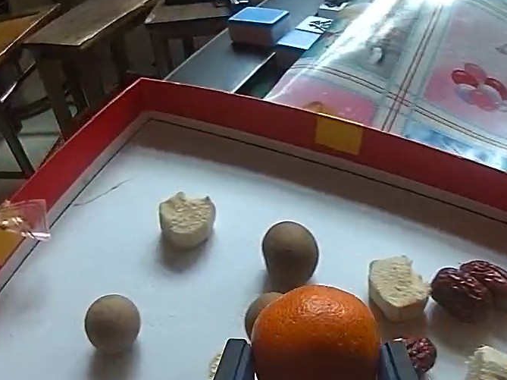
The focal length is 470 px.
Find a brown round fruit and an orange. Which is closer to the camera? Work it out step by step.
Brown round fruit: at (291, 250), depth ≈ 18.6 cm
Orange: at (317, 336), depth ≈ 11.0 cm
Depths: 11.0 < 18.6
Closer to the camera: orange
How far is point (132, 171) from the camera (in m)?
0.241
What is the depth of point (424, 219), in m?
0.229
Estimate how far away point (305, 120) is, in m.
0.238
